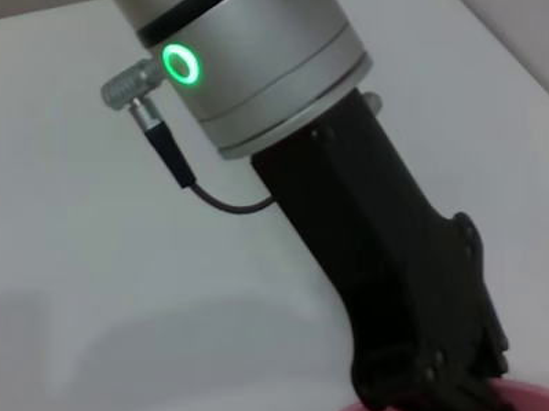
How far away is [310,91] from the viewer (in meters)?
0.282

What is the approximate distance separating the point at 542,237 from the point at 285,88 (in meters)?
0.298

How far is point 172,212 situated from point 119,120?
0.108m

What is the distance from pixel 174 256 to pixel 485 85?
27.7 cm

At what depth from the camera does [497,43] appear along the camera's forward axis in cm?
66.4

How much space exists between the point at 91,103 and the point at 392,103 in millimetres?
226

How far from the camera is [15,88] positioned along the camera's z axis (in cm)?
64.0

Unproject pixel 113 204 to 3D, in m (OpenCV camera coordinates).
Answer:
(-0.106, -0.001, 0.548)

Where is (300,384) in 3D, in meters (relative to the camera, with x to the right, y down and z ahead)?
(0.014, 0.096, 0.449)

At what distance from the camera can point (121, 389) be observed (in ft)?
1.471

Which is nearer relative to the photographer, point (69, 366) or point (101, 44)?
point (69, 366)

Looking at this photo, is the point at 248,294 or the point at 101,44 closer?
the point at 248,294

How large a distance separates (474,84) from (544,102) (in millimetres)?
52

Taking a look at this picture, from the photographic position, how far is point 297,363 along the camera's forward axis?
18.05 inches

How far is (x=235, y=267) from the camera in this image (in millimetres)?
507

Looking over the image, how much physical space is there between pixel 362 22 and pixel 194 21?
17.29 inches

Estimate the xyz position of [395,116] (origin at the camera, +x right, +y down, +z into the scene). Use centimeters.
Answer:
(8.8, -6.5, 60.8)

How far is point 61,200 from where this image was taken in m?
0.552

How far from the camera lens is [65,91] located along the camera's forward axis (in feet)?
2.086

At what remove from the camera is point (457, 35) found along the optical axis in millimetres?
675
